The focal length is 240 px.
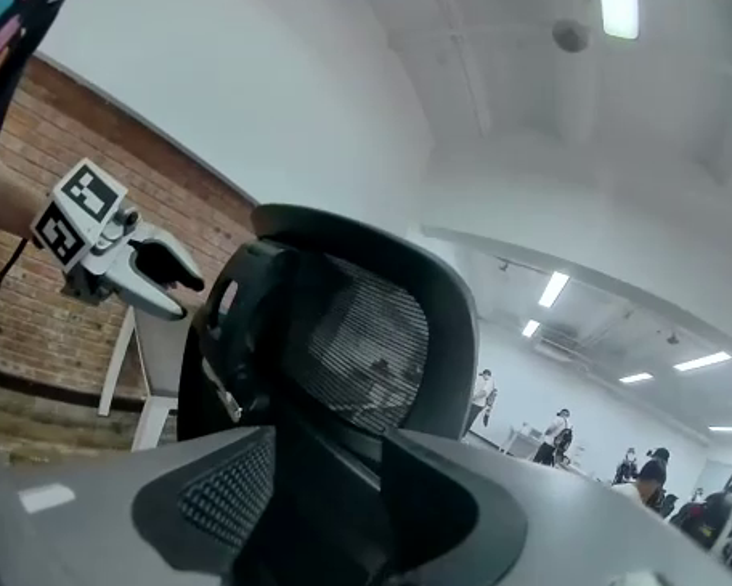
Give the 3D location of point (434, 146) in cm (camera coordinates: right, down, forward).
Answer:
(69.0, -141.1, 219.4)

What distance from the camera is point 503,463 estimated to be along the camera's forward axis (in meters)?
0.067

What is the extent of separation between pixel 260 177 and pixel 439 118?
1778mm

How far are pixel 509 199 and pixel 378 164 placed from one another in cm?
102.2

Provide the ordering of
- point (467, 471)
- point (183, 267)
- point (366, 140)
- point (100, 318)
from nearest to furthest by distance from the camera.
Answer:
point (467, 471) → point (183, 267) → point (100, 318) → point (366, 140)

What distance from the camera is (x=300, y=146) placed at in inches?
48.63

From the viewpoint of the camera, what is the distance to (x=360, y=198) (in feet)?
5.597

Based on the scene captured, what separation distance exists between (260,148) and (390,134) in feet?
3.607

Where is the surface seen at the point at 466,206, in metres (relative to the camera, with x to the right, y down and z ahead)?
(0.807, -0.690, 1.873)

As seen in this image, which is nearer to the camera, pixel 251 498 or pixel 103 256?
pixel 251 498

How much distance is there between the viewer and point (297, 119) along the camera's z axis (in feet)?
3.799

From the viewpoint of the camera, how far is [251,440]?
82mm

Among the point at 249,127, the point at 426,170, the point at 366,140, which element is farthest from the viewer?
the point at 426,170

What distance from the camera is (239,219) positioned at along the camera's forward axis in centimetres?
118.3

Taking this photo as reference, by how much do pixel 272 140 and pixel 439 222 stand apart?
1.381m

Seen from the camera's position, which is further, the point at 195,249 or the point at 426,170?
the point at 426,170

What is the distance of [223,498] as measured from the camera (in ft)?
0.200

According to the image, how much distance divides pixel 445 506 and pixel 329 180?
162.7 cm

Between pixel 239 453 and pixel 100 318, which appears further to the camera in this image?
pixel 100 318

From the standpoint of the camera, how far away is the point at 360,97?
1409 mm

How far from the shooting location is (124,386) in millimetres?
831

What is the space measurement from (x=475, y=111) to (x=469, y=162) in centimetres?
44.0

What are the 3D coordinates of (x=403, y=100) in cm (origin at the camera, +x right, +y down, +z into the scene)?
(35.2, -156.0, 172.6)
